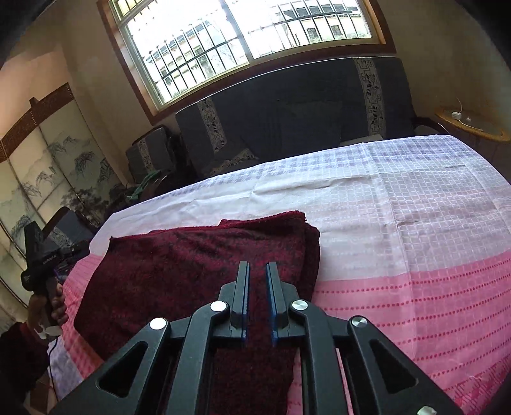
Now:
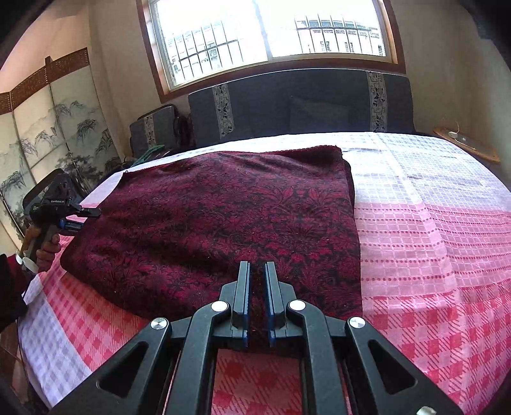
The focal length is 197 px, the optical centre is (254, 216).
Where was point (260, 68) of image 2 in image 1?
[244, 73]
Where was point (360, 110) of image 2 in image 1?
[354, 103]
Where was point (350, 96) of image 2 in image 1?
[340, 89]
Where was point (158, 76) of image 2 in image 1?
[143, 99]
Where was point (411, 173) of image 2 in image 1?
[404, 216]
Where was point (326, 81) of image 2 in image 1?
[313, 77]
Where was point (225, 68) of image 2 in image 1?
[209, 79]
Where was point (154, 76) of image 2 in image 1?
[139, 99]
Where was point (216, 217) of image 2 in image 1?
hidden
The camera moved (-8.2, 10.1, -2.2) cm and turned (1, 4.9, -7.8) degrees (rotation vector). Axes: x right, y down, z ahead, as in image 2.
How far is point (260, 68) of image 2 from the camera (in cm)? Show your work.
Match in image 1: (244, 73)
Lens distortion: too large to triangulate
Estimated depth ≈ 107.9 cm
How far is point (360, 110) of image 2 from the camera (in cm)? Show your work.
Match in image 1: (354, 103)
Lens distortion: too large to triangulate
Estimated depth ≈ 92.2 cm
